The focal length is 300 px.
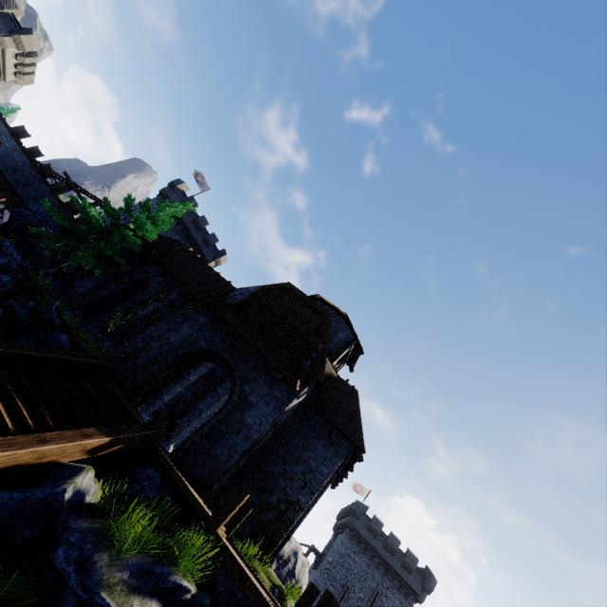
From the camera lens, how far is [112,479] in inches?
297

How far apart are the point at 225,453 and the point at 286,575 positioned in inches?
454

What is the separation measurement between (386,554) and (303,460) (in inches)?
1363

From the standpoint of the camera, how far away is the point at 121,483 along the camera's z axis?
7477 mm

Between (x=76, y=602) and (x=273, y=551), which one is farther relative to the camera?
(x=273, y=551)

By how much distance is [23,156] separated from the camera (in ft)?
103

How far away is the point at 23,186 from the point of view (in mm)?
31438

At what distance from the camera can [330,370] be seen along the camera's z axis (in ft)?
57.9

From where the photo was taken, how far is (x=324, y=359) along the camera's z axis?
13.5m

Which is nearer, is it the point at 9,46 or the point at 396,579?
the point at 9,46

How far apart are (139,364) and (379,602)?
41.4 meters

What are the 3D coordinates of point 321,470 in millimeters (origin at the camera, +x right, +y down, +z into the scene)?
(816, 7390, 13398)

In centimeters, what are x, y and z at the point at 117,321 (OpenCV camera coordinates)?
(-1038, 98, 1691)

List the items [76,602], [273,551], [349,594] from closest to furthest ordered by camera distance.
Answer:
[76,602]
[273,551]
[349,594]

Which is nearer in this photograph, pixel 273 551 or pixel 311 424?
pixel 273 551

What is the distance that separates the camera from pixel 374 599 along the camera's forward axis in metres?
34.6

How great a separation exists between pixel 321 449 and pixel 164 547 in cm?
892

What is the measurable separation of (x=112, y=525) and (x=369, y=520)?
1676 inches

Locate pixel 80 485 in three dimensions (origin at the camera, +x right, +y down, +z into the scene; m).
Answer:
(-4.22, 3.43, 5.74)

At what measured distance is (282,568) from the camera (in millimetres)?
16719

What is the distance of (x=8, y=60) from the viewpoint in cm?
3188

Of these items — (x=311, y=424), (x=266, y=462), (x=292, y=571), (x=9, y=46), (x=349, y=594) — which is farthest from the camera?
(x=349, y=594)

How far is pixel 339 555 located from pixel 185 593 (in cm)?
4048
